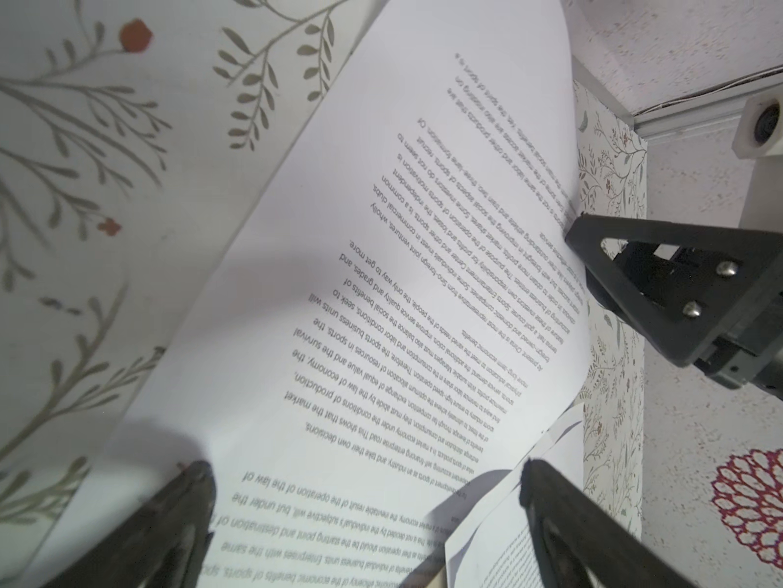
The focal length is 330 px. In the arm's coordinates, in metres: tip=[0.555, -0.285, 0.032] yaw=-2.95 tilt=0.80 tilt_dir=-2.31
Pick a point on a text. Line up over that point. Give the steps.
Text: pixel (354, 447)
Where the gripper would land: (309, 436)
Offset right in the image ~ 0.019 m
Offset up in the image ~ -0.010 m
Image right, in the arm's axes = (cos(yaw), sin(yaw)) = (cos(-2.95), sin(-2.95)) = (-0.982, -0.190)
Image up, in the arm's axes = (-sin(yaw), cos(yaw)) = (0.190, -0.982)
Move = offset right * image right + offset up * image up = 0.019 * (-0.982, -0.190) + (-0.010) * (0.190, -0.982) = (-0.021, 0.006) m
Target = tip + move = (0.555, -0.285) + (-0.021, 0.006) = (0.534, -0.279) m
Length of the move = sqrt((-0.021)**2 + 0.006**2) = 0.022 m
Lined up already (within 0.02 m)? 0.022 >= 0.02, so no
